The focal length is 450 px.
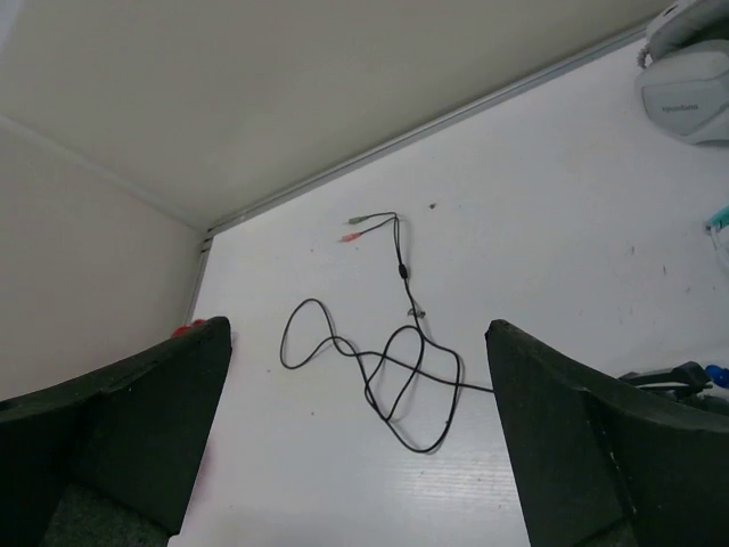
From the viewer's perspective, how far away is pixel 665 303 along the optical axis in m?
0.422

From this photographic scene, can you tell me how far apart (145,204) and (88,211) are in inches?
4.86

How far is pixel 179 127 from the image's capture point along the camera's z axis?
81.5cm

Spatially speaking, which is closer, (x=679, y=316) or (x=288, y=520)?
(x=679, y=316)

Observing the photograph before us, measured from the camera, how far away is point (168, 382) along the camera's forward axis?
0.105 m

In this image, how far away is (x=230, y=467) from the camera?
678 millimetres

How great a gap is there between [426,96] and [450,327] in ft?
1.286

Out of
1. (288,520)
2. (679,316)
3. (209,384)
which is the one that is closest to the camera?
(209,384)

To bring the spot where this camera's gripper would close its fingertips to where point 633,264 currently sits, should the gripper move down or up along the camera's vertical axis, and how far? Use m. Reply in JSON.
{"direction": "up", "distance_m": 0.025}

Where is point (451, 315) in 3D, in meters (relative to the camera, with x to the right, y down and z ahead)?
(0.096, 0.056, 0.559)

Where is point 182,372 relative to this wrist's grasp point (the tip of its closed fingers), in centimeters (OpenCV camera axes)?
(-4.3, 0.7, -3.6)

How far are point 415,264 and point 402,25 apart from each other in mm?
334

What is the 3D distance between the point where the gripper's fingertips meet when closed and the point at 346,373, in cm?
48.9

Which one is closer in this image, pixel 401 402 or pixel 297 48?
pixel 401 402

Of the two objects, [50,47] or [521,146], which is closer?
[521,146]

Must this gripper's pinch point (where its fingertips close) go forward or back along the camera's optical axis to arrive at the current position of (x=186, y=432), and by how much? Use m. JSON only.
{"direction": "back", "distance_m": 0.034}

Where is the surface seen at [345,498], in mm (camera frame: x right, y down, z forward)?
(-35, 276, 539)

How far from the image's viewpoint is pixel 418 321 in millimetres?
584

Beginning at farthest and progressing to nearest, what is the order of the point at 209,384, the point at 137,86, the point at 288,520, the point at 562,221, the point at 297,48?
the point at 137,86
the point at 297,48
the point at 288,520
the point at 562,221
the point at 209,384

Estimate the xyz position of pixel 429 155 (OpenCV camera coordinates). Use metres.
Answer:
(0.088, -0.182, 0.708)

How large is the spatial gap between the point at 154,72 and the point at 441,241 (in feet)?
1.746

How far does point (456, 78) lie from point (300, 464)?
2.006ft

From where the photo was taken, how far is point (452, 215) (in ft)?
2.059

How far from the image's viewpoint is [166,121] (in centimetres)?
80.2

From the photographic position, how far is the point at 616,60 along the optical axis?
1.877 feet

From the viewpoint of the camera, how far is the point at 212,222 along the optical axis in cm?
109.5

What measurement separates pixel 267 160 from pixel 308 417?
20.09 inches
